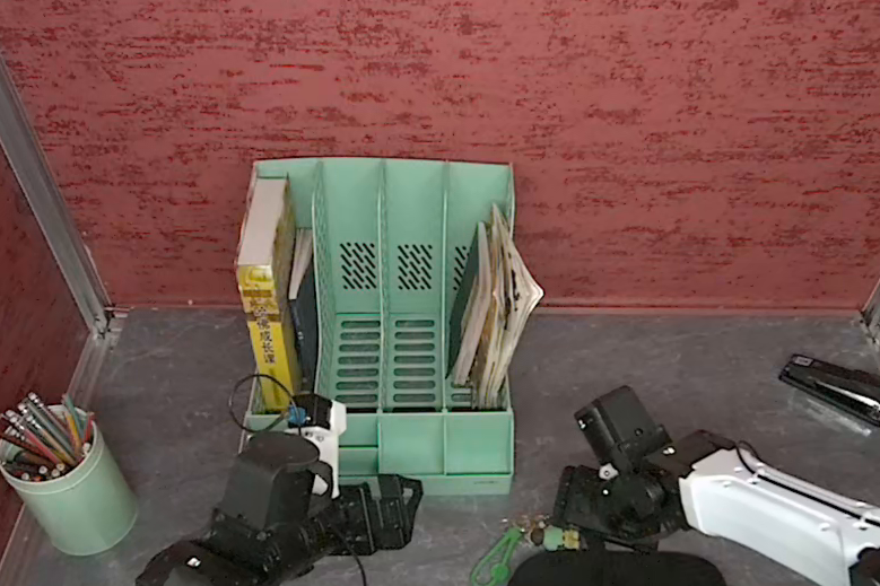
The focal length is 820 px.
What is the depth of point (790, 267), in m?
1.21
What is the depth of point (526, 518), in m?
1.01
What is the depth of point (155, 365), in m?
1.17
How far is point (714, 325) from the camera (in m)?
1.23
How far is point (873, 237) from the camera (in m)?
1.17
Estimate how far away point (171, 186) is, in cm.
109.8
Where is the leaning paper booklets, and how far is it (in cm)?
(506, 296), 94.9 cm
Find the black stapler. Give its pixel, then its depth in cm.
(876, 398), 109.1 cm
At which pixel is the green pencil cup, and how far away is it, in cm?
(64, 477), 86.0 cm
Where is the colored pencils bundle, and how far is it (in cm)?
(35, 440), 91.0 cm
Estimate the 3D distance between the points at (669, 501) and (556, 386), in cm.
46.5
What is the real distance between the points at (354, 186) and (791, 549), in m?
0.71
